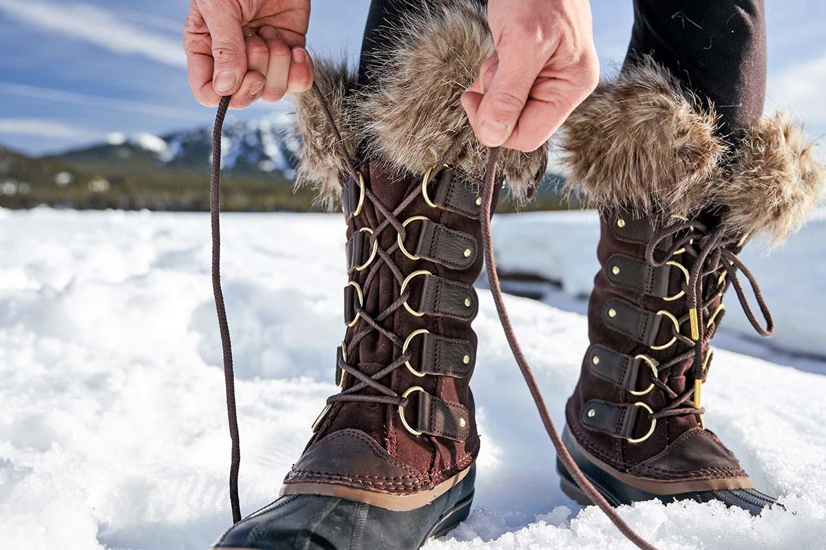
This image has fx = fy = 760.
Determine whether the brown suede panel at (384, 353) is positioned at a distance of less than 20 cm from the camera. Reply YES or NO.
NO
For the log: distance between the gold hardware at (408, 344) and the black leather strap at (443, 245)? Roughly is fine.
about 7 cm
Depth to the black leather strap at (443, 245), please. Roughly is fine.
about 50 cm
